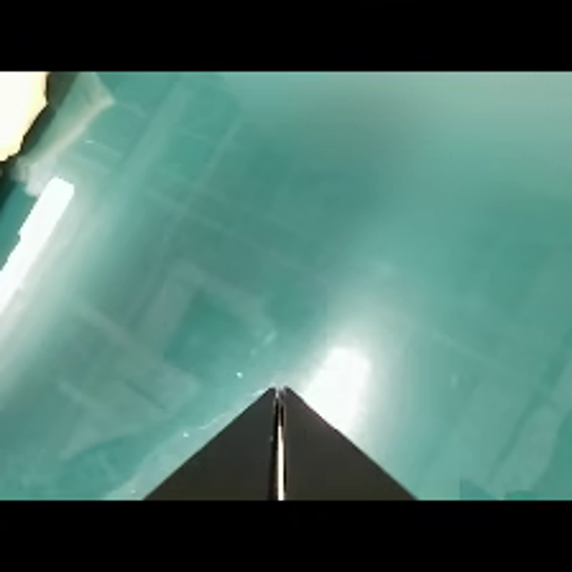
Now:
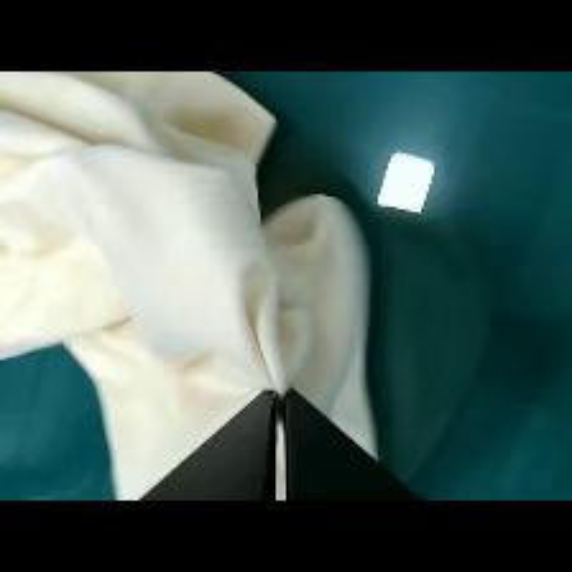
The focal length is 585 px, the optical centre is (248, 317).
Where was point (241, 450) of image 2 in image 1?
on the gripper
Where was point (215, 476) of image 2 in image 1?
on the gripper
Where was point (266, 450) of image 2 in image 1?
on the gripper
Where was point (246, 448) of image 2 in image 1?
on the gripper
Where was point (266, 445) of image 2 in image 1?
on the gripper
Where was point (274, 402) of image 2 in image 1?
on the gripper
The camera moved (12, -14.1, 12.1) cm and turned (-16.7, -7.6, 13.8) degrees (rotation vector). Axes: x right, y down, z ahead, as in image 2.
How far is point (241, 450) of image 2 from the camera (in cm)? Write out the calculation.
In image 1: it moves with the camera, so can't triangulate
Estimated depth ~ 12.4 cm
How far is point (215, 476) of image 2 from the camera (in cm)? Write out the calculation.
In image 1: it moves with the camera, so can't triangulate
Estimated depth ~ 11.2 cm
